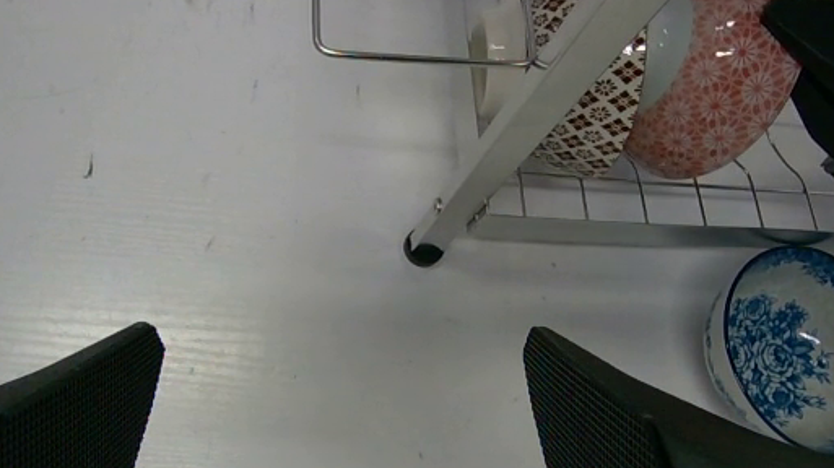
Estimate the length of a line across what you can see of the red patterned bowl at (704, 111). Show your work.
Actual span ≈ 6.6 cm
Edges: (649, 51), (796, 80)
Span in the image = √((796 - 649)² + (80 - 51)²) = 150 px
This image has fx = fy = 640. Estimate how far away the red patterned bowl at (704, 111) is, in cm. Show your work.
Distance from the camera = focal length × actual span / span in the image = 640 × 6.6 / 150 = 28.2 cm
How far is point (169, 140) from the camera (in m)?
0.368
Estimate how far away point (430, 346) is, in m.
0.360
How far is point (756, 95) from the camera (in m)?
0.271
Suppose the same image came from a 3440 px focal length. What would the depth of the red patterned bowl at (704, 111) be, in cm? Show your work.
Distance from the camera = focal length × actual span / span in the image = 3440 × 6.6 / 150 = 151.4 cm
